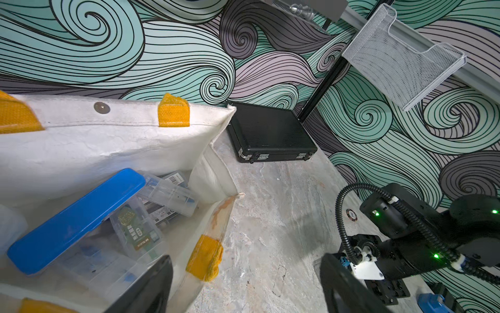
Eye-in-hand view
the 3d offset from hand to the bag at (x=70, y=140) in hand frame 18.8 cm left, 2.1 cm up, 11.3 cm forward.
